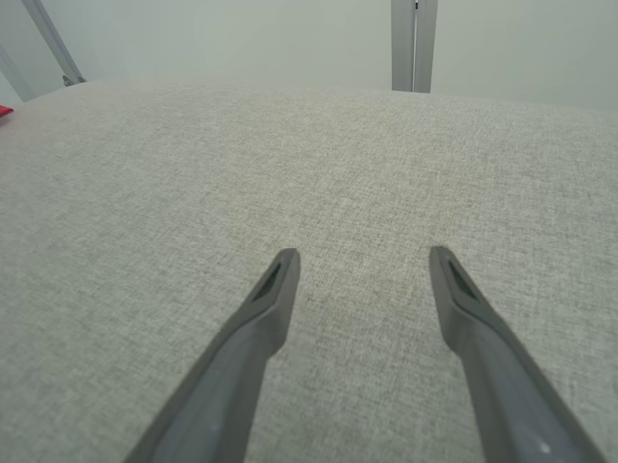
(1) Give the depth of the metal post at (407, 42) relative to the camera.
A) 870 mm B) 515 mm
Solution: B
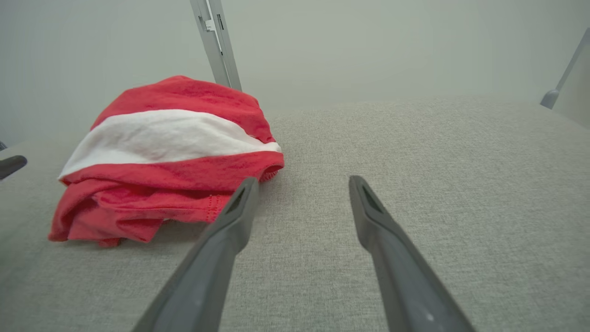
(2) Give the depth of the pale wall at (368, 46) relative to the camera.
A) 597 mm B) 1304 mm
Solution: A
